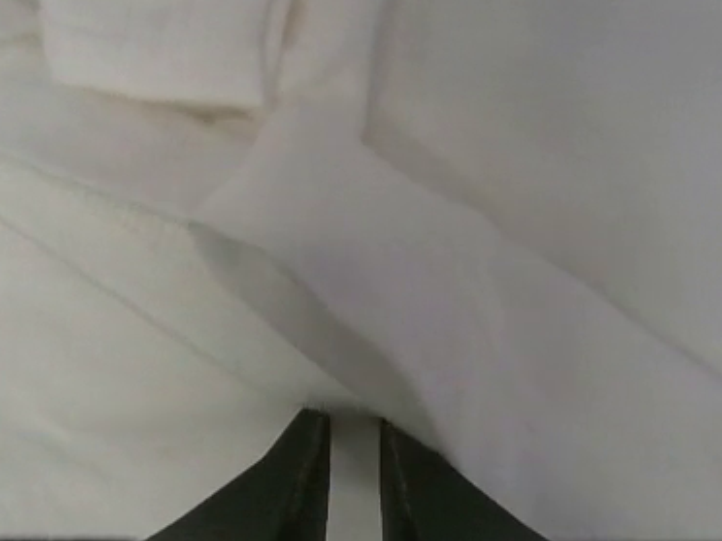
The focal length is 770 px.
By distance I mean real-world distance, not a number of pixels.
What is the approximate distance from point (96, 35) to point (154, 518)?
0.111 m

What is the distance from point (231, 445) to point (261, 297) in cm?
4.0

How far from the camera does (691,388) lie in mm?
135

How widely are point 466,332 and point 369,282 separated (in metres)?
0.020

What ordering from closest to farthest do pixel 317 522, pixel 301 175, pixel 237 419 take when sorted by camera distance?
pixel 317 522
pixel 301 175
pixel 237 419

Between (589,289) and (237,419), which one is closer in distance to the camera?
(589,289)

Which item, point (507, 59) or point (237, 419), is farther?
point (237, 419)

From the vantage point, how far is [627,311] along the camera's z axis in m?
0.136

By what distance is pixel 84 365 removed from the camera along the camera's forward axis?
16.8cm

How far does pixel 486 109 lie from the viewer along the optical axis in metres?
0.133

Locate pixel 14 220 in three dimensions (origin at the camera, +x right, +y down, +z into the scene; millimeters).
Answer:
(-73, -10, 160)

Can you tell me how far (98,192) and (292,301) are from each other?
0.044 metres

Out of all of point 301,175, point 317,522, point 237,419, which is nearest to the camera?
point 317,522

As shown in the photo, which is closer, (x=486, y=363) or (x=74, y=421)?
(x=486, y=363)

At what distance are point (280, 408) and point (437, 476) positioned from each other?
0.064 metres

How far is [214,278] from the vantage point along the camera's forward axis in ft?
0.492

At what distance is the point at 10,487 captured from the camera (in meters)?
0.190

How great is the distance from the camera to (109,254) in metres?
0.156

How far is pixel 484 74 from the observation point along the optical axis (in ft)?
0.432

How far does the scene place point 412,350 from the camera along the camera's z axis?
0.136 m

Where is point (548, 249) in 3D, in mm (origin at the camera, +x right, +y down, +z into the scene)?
(33, -4, 136)

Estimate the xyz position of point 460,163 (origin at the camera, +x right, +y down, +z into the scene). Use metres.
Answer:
(0.018, -0.019, 0.136)

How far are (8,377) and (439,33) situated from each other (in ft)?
0.404
